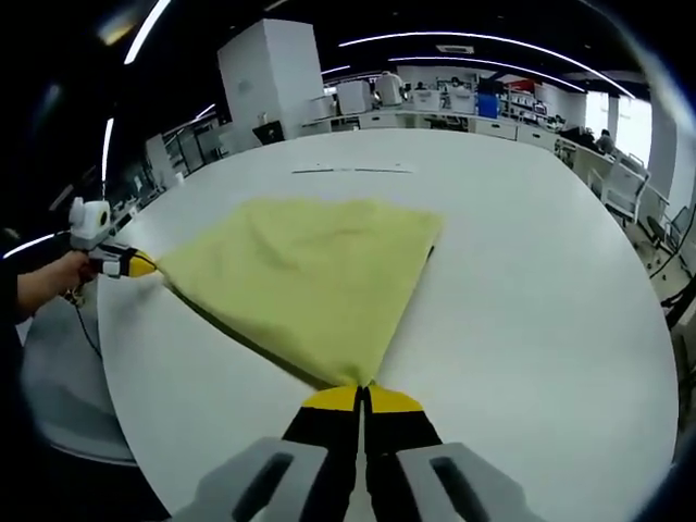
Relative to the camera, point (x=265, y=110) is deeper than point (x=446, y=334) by 6.4 feet.
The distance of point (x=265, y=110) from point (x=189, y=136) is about 14.8 feet.
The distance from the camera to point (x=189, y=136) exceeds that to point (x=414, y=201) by 12.6 feet.
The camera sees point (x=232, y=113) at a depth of 7.4 feet.
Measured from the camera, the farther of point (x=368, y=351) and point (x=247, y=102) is point (x=247, y=102).
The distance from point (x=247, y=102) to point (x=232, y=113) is 1.2 feet.
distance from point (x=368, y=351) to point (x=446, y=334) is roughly 0.2 feet
